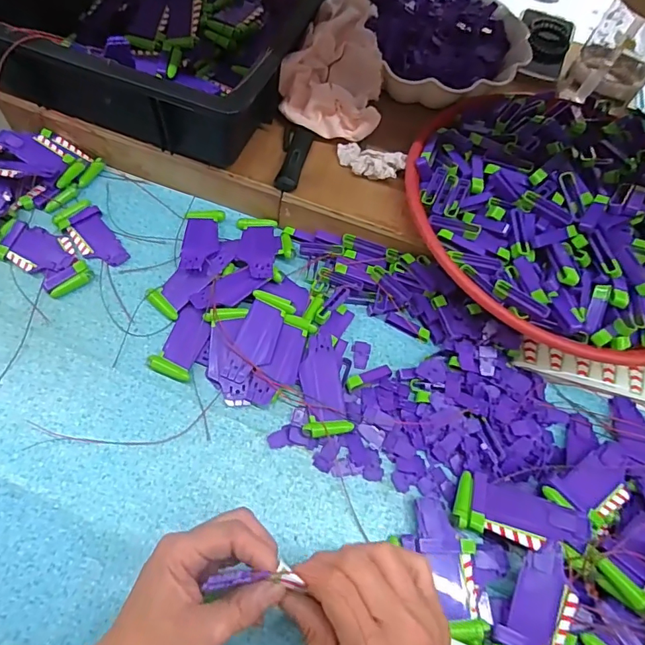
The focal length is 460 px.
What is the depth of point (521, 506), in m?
0.349
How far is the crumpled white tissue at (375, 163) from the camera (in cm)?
48.0
